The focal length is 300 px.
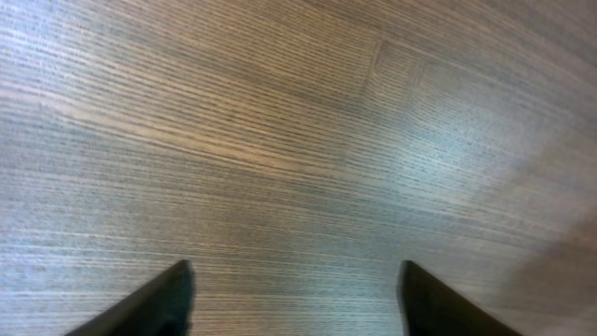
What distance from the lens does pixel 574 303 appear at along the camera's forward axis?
0.332 metres

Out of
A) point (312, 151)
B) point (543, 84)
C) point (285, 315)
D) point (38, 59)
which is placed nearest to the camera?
point (38, 59)

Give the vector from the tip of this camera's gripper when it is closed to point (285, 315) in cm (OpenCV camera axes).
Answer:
(-0.8, 7.1, 12.0)

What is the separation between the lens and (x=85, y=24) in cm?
14.1

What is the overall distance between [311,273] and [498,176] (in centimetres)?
17.5

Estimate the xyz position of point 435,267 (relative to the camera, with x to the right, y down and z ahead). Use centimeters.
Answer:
(11.3, 8.2, 25.1)

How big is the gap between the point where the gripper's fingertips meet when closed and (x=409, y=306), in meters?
0.034

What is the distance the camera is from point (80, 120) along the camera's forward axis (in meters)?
0.149

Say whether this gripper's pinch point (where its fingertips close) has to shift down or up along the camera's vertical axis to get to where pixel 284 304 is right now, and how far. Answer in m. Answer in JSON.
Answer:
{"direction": "down", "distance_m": 0.062}

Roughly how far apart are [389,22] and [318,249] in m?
0.155

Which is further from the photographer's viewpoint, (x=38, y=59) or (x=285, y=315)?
(x=285, y=315)

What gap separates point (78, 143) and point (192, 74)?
67 mm

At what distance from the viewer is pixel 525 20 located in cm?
22.0

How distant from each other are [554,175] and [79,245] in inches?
14.51

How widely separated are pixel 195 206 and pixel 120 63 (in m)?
0.084

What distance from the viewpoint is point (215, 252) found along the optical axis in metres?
0.188

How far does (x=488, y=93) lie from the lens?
0.739 ft

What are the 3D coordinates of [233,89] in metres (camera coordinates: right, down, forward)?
(-0.036, -0.044, 0.169)

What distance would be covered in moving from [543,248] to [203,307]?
315 mm

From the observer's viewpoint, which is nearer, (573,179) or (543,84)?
(543,84)

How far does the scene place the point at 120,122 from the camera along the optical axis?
15.5 cm

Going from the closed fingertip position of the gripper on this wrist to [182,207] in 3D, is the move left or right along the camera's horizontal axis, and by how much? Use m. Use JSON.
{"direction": "left", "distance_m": 0.067}

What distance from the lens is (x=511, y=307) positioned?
0.978ft

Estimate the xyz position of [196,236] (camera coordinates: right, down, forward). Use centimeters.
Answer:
(-6.2, 4.1, 18.1)

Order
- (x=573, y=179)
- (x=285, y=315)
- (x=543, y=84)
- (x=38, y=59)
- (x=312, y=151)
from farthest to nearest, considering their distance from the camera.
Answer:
(x=573, y=179) → (x=543, y=84) → (x=285, y=315) → (x=312, y=151) → (x=38, y=59)

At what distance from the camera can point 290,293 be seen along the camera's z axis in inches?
8.35

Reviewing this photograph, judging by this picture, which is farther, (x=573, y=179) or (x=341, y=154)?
(x=573, y=179)
